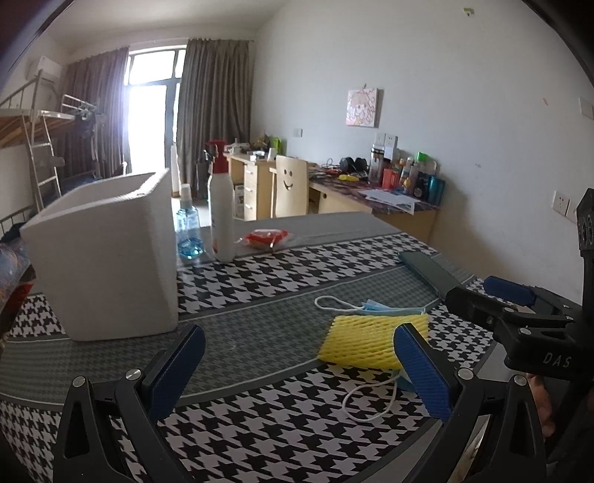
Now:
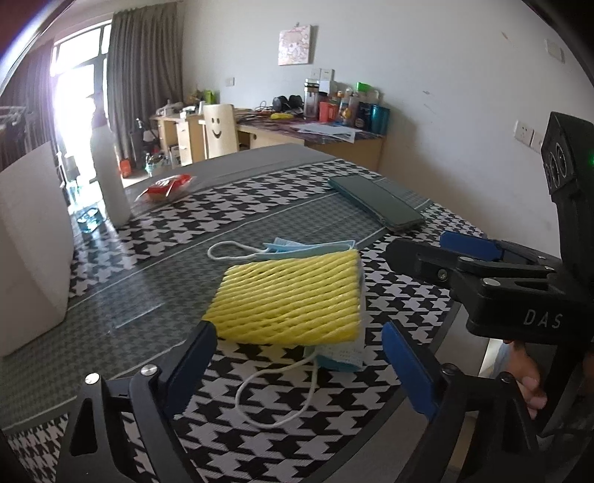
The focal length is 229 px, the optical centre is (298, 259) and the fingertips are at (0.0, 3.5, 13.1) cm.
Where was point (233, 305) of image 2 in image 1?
[343, 342]
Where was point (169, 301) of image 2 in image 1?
[288, 333]
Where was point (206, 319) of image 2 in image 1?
[322, 349]
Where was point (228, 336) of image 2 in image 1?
[339, 362]
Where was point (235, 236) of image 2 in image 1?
[333, 293]
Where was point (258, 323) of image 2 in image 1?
[365, 354]
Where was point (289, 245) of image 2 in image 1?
[378, 305]
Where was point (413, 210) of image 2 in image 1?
[460, 284]
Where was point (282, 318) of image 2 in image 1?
[381, 352]
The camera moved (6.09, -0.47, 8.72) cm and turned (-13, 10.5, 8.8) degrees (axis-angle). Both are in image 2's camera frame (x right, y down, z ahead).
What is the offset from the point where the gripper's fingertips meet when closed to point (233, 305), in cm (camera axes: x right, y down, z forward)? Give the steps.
Same point in image 1: (343, 342)
Lens distortion: too large to triangulate
Depth by eye: about 15.7 cm
Right of the camera: about -4.7 cm
Down from the camera: about 3.3 cm
Offset = (right, down, depth) - fingertips = (-4.7, 3.3, 15.7) - (0.0, 3.5, 13.1) = (-4.7, -0.2, 2.6) cm
Would closing now pinch that exact spot? no
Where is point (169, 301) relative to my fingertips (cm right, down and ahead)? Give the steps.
Same point in image 1: (288, 333)
Lens distortion: too large to triangulate
Depth by eye: about 17.3 cm
Right of the camera: about -11.1 cm
Down from the camera: about 3.6 cm
Offset = (right, down, depth) - fingertips = (-11.1, 3.6, 17.3) - (0.0, 3.5, 13.1) = (-11.1, 0.1, 4.2) cm
Would closing now pinch that exact spot? no
